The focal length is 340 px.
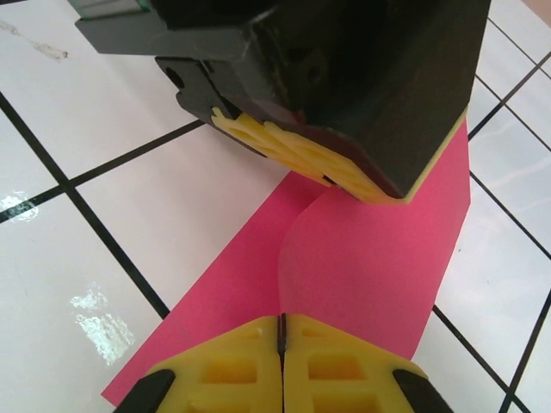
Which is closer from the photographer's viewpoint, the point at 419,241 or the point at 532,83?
the point at 419,241

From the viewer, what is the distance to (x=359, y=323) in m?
0.147

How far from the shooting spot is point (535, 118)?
0.929ft

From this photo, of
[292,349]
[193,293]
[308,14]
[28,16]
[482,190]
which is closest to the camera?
[308,14]

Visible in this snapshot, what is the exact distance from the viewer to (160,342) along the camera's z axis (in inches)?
4.86

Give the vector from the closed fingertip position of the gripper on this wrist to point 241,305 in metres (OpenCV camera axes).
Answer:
(-0.016, 0.004, 0.046)

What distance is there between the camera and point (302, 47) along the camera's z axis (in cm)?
5.1

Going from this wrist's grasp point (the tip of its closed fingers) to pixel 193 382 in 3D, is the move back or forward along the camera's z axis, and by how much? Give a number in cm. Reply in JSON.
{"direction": "back", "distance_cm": 3.3}

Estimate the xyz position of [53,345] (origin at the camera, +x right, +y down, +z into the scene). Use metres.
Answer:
(-0.074, 0.045, 0.113)

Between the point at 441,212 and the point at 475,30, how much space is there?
0.127 metres

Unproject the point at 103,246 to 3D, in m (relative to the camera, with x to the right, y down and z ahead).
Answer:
(-0.066, 0.014, 0.131)

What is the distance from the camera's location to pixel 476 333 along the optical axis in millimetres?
172

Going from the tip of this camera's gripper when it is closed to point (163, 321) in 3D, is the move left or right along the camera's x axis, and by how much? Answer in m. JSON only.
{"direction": "left", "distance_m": 0.044}

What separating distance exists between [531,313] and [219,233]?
7.11 inches

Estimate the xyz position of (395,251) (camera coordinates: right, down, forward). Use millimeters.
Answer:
(58, 20, 164)

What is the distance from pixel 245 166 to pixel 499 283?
15.8cm

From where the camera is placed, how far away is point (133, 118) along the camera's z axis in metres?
0.158

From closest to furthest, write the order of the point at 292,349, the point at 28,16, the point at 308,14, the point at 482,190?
1. the point at 308,14
2. the point at 292,349
3. the point at 28,16
4. the point at 482,190

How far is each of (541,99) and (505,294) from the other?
212mm

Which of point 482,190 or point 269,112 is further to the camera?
point 482,190

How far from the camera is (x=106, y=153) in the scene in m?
0.147

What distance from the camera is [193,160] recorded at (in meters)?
0.160

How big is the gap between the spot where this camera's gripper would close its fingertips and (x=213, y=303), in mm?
50

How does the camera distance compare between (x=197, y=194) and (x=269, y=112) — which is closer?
(x=269, y=112)

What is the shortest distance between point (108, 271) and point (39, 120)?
74mm

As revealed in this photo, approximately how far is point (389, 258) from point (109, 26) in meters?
0.141

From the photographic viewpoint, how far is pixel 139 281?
0.130 m
